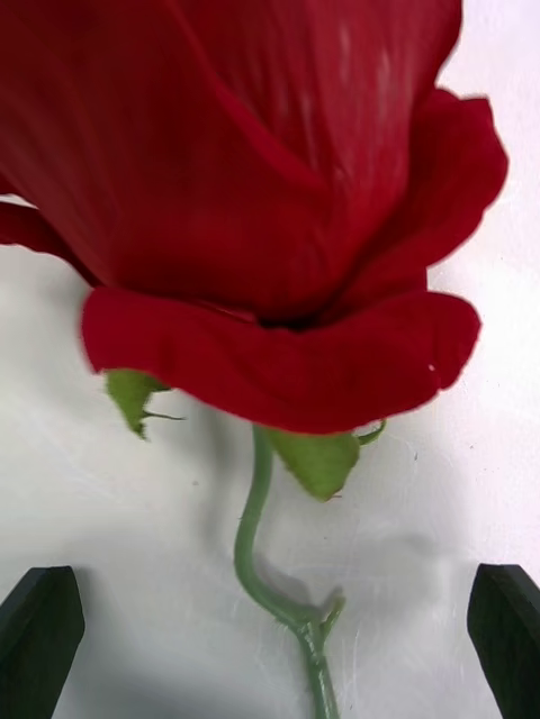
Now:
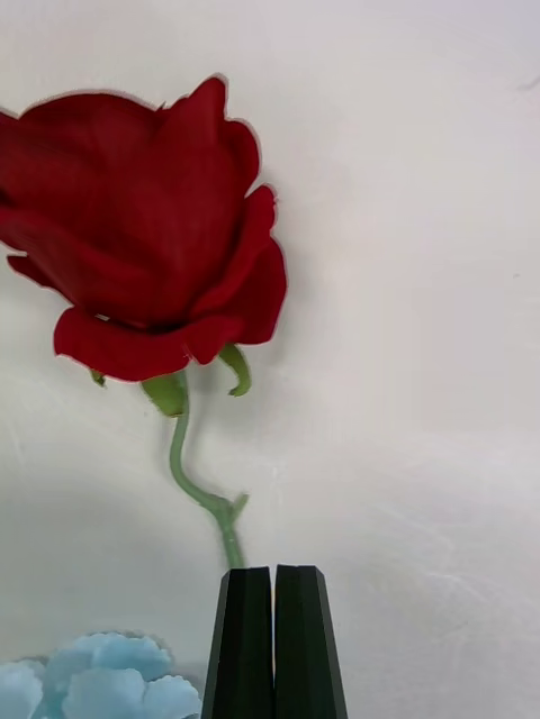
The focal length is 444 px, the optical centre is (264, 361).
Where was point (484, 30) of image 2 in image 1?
out of view
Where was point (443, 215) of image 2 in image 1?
out of view
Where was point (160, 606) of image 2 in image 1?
out of view
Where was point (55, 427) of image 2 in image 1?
[45, 487]
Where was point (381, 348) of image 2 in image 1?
out of view
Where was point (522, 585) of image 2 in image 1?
out of view
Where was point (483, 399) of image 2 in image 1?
out of view
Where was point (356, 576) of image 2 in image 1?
out of view
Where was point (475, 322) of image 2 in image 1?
out of view
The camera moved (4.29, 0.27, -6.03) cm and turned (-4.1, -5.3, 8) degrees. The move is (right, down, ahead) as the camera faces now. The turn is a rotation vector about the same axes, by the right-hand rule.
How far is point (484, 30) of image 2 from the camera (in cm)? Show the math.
Same point in image 1: out of view, so can't triangulate
Depth ≈ 14.7 cm
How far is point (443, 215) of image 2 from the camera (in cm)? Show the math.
Same point in image 1: out of view, so can't triangulate
Depth ≈ 15.6 cm
